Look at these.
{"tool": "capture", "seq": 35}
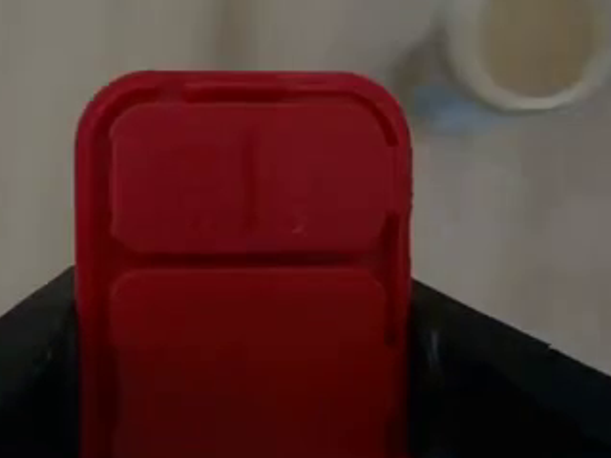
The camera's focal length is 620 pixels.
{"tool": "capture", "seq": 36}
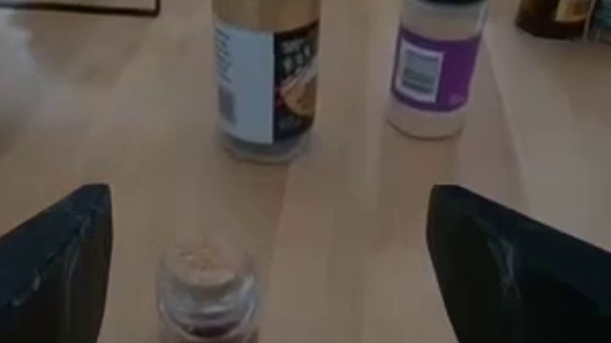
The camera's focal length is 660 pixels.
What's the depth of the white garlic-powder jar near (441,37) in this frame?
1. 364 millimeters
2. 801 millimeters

1

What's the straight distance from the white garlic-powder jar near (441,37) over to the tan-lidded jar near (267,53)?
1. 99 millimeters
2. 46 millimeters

1

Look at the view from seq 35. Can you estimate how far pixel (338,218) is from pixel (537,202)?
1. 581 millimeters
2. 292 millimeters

2

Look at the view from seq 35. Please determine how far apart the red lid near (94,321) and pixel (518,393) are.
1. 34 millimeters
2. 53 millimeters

2

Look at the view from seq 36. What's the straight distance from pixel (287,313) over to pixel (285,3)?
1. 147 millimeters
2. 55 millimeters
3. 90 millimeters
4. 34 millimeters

1

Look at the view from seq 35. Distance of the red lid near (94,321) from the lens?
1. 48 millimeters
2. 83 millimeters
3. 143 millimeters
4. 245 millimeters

2

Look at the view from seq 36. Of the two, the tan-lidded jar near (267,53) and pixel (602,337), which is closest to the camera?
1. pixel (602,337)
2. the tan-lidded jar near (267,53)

1

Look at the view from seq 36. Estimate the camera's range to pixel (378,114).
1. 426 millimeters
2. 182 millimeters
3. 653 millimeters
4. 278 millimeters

1

